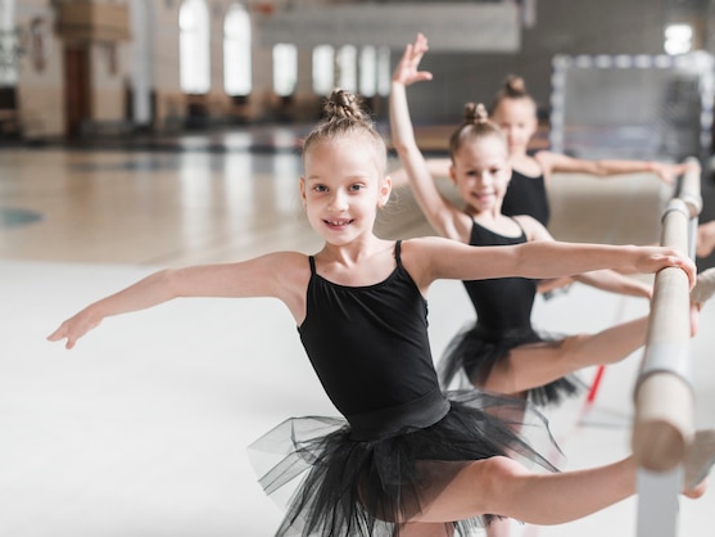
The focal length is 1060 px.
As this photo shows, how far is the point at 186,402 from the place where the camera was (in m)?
3.27

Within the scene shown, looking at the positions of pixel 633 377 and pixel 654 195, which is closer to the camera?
pixel 633 377

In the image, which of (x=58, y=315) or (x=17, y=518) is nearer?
(x=17, y=518)

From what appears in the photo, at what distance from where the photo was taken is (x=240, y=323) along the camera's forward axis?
14.4 feet

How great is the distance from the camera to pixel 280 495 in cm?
199

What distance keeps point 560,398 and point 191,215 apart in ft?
19.2

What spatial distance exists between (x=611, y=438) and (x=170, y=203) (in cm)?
675

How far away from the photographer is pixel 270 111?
74.0 feet

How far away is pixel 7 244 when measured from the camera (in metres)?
6.68

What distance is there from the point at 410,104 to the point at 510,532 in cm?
2234

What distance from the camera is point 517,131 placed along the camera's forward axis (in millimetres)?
3208

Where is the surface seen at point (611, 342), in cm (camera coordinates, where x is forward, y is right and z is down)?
(246, 59, 17)

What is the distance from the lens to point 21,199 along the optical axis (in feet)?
30.8

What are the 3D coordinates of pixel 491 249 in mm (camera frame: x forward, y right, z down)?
(1744, 220, -31)

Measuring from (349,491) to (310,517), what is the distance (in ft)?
0.28

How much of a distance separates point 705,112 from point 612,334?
14.0 metres

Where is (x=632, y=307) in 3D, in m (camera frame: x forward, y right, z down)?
(4.70, 1.22, 0.17)

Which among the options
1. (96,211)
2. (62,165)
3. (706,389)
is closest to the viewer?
(706,389)

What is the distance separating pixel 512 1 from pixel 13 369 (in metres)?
15.8

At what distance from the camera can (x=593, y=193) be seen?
10227mm

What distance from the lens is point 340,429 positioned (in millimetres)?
1919

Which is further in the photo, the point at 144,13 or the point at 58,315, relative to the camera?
the point at 144,13

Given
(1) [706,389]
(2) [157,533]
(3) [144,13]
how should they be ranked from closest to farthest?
(2) [157,533] → (1) [706,389] → (3) [144,13]
